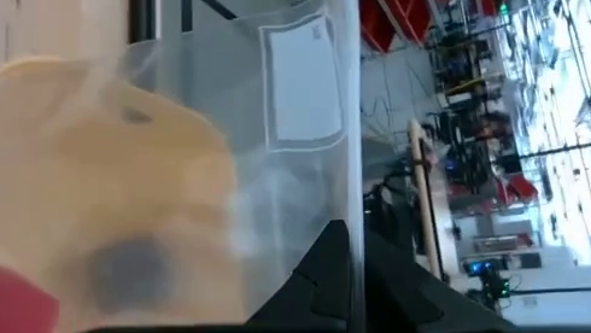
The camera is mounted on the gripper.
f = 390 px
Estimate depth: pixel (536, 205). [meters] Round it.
3.5 m
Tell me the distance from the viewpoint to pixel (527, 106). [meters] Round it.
3.6 m
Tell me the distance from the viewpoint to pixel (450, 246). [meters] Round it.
2.2 m
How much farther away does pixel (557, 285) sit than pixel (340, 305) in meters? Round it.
3.2 m
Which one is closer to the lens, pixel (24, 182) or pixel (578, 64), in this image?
Pixel (24, 182)
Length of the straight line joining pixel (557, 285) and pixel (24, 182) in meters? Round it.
4.1 m
